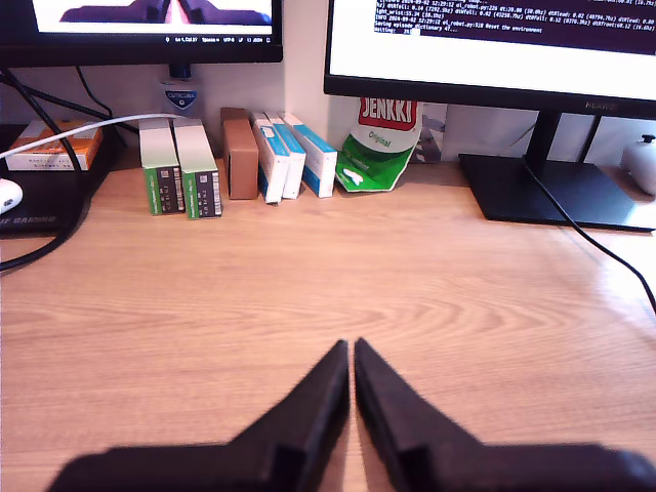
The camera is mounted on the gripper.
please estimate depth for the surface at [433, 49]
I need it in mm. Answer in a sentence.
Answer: The range from the camera to the surface at [433, 49] is 452 mm.
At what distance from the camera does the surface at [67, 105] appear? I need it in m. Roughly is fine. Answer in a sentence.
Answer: The surface at [67, 105] appears at a camera distance of 0.51 m.
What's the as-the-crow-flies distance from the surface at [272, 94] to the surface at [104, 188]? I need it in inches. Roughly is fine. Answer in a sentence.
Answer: The segment joining the surface at [272, 94] and the surface at [104, 188] has a length of 9 in.
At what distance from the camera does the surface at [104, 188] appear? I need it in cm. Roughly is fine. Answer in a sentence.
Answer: Looking through the camera, the surface at [104, 188] is about 48 cm away.
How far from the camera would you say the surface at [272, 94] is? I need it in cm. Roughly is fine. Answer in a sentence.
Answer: The surface at [272, 94] lies at roughly 58 cm from the camera.
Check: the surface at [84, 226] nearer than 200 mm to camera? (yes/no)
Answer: No
